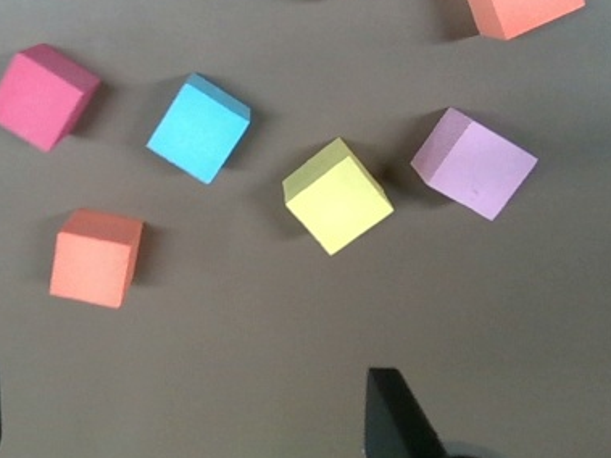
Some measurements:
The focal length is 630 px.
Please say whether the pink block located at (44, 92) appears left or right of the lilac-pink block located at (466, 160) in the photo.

Left

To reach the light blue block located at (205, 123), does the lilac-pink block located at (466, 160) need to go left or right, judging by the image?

Left

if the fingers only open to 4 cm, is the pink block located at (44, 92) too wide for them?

Yes

